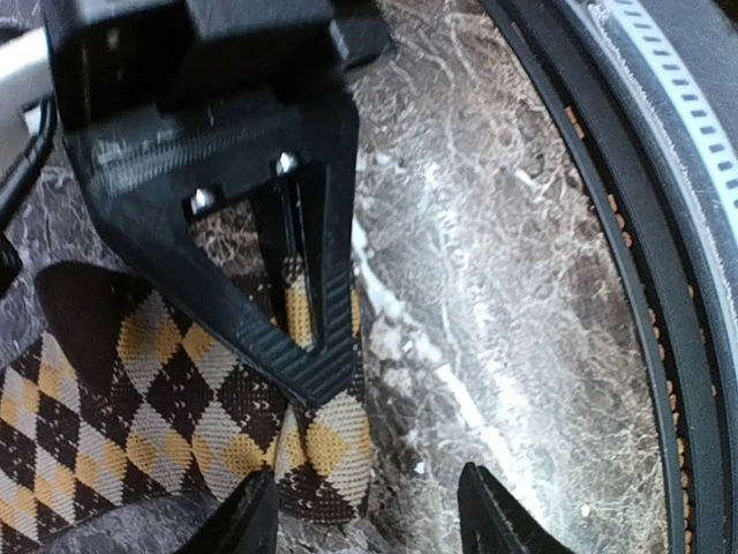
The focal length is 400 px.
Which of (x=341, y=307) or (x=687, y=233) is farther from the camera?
(x=687, y=233)

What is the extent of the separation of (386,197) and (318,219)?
0.167ft

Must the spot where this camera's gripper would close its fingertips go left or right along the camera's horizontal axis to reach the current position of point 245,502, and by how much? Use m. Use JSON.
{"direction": "left", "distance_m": 0.028}

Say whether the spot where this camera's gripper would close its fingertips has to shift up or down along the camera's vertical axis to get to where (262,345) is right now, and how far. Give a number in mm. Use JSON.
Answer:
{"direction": "up", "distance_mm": 38}

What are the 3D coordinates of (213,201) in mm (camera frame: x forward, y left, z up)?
(74, 29, 15)

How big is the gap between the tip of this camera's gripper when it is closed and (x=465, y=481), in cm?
2.6

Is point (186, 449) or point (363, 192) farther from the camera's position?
point (363, 192)

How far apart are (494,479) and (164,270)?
0.084 meters

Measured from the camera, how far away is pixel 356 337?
0.115 meters

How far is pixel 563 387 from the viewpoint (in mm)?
127

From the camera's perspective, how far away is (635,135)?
149 mm

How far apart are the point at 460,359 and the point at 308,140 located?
0.086m

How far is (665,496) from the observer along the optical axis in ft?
0.380

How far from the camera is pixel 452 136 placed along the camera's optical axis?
14.6 cm

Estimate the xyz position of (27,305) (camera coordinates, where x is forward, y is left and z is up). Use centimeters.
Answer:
(13.1, 14.5, -1.2)

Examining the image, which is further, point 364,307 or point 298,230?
point 364,307

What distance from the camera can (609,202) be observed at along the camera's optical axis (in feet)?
0.465

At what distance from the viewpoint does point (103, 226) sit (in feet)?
0.200

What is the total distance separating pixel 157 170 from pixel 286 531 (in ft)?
0.391

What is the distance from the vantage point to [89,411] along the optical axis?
4.56 inches

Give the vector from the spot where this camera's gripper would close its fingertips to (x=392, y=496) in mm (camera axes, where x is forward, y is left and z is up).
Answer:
(27, -9, -19)

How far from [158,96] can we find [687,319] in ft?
0.658

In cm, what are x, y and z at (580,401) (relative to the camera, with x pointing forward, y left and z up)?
(12.6, -8.1, -4.5)

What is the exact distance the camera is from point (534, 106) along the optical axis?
0.151 meters

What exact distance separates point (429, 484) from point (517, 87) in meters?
0.164
